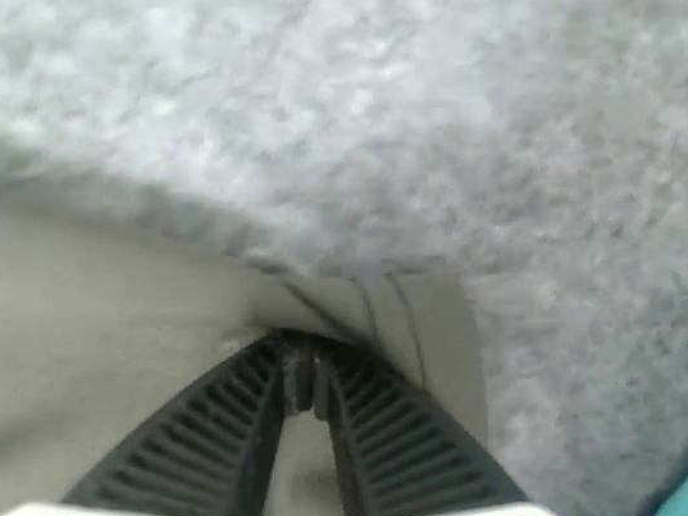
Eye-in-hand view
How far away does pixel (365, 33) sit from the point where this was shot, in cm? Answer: Around 10.8 cm
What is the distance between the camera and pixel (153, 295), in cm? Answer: Around 11.6 cm
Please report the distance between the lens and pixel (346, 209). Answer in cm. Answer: Around 11.7 cm
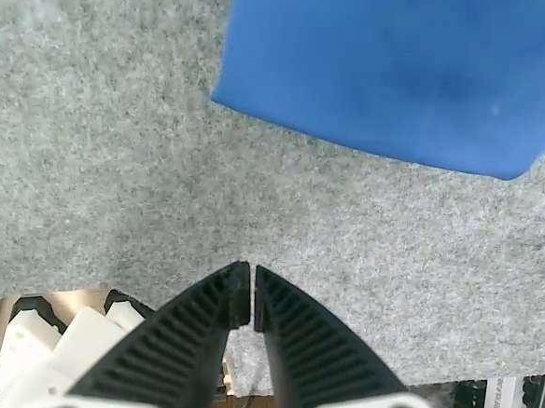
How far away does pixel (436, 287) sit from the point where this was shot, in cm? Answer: Around 25.2 cm
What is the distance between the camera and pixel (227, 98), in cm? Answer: Around 17.9 cm
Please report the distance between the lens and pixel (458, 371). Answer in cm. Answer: Around 27.6 cm
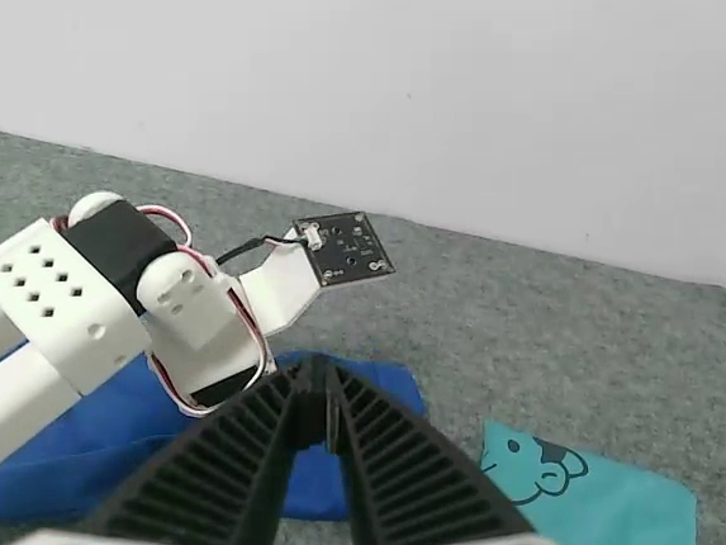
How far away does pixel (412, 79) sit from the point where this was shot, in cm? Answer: Around 50.4 cm
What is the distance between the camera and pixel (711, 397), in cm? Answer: Around 51.2 cm
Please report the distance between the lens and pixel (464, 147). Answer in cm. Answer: Around 54.7 cm
